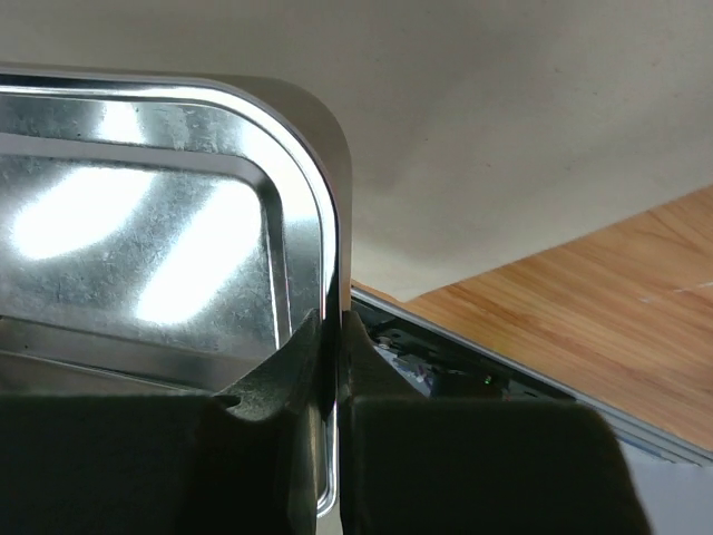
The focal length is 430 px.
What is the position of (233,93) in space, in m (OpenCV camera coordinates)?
(-0.028, -0.040, 0.099)

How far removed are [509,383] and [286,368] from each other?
34.9 cm

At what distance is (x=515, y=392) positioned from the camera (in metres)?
0.40

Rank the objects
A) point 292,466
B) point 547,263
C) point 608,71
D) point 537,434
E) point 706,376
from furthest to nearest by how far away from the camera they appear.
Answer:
point 706,376 > point 547,263 > point 608,71 > point 292,466 > point 537,434

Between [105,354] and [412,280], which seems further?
[412,280]

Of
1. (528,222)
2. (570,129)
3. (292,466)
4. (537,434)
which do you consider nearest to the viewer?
(537,434)

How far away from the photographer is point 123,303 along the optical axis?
18.4 centimetres

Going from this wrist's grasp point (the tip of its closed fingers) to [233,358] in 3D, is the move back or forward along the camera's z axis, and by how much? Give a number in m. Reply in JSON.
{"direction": "forward", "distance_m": 0.036}

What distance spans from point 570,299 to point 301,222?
169 mm

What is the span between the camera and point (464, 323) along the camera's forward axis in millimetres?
317

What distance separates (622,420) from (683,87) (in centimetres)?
40.7

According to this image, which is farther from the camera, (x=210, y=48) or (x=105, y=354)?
(x=105, y=354)

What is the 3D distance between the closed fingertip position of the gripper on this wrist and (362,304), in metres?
0.20

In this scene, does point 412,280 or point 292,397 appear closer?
point 292,397

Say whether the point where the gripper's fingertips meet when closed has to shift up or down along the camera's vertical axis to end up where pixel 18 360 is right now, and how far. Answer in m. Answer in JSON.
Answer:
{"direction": "down", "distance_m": 0.026}

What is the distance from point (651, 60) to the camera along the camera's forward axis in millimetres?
109

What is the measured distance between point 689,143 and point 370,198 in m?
0.12

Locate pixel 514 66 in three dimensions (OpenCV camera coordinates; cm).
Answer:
(4.6, -5.6, 12.2)

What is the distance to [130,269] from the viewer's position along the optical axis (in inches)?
6.82

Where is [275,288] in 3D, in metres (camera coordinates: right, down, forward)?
(-0.029, 0.009, 0.161)

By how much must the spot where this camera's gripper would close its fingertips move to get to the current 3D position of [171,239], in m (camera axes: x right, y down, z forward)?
(-0.061, -0.029, 0.011)

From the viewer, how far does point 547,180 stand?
0.16 m

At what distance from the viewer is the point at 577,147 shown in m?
0.14

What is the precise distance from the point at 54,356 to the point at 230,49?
16.2 cm

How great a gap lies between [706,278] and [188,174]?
21.4 cm

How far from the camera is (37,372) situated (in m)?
0.20

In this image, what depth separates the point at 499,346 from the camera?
1.097 ft
